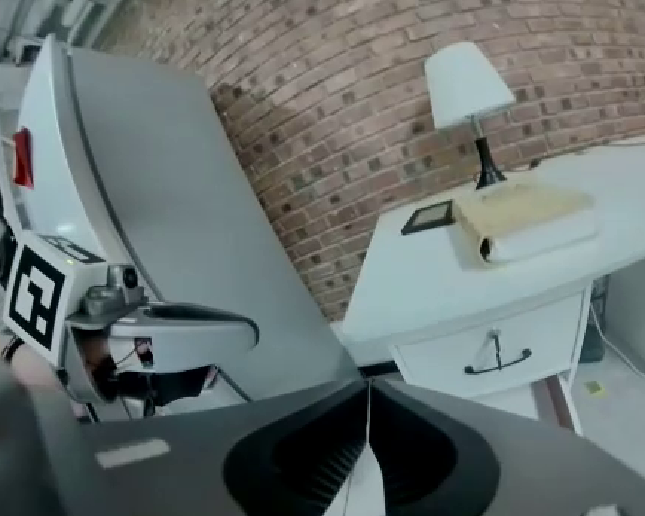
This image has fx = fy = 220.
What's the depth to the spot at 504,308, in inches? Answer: Around 7.2 in
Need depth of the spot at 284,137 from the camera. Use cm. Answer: Around 76.0 cm
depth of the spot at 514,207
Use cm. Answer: Around 22.1 cm
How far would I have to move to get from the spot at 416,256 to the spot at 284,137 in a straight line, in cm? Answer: Around 66.2 cm
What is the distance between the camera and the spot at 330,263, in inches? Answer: Around 35.8 in
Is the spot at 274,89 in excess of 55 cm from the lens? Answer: Yes
